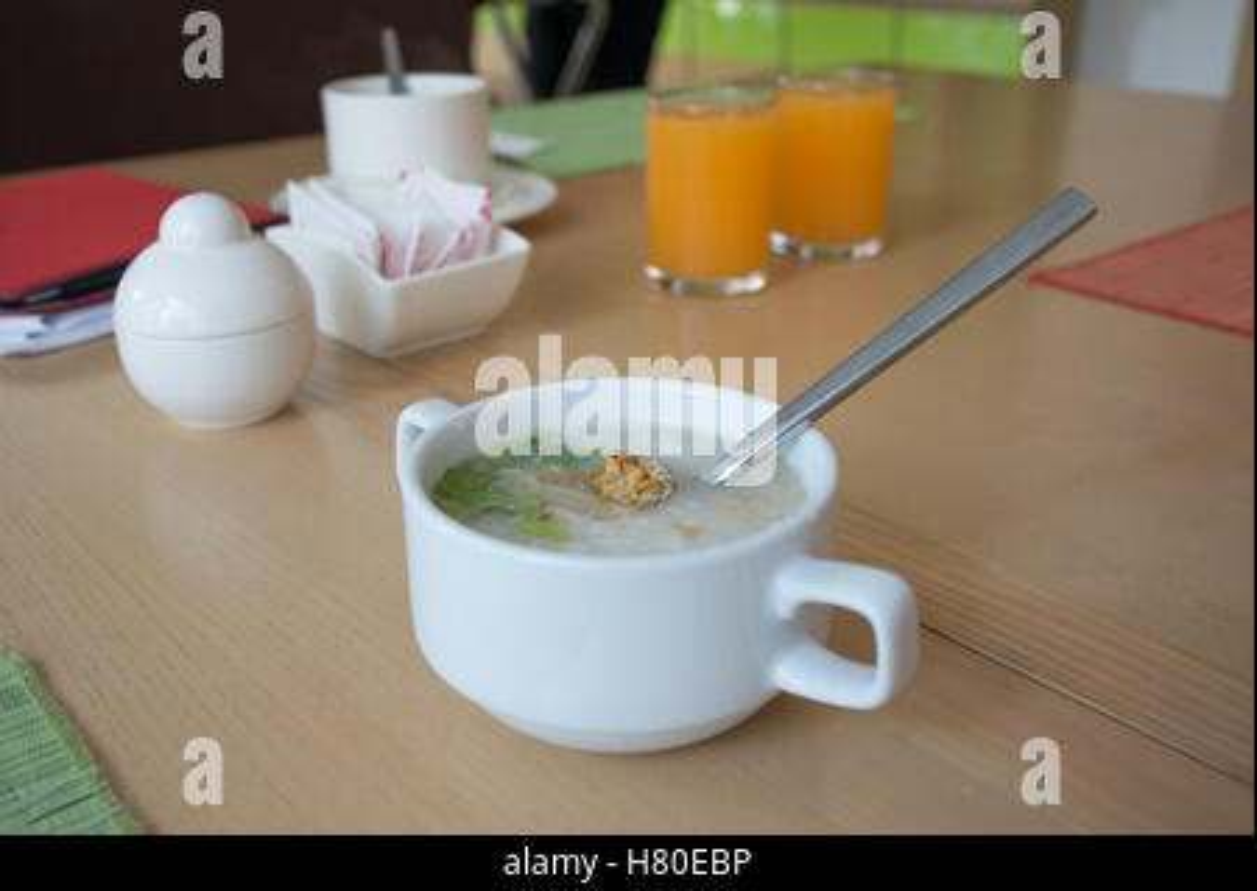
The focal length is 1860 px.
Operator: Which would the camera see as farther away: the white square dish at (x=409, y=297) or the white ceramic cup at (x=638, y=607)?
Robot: the white square dish
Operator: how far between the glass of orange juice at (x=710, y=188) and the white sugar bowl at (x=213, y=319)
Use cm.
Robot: 23.8 cm
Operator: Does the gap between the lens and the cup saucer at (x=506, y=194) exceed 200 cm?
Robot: no
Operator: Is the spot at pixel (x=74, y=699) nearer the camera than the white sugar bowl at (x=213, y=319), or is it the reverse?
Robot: the spot at pixel (x=74, y=699)
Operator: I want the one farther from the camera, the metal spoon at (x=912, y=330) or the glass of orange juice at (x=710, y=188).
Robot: the glass of orange juice
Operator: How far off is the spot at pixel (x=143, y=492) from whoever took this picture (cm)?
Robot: 64.7 cm
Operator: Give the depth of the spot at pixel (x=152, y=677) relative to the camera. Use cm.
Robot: 55.5 cm
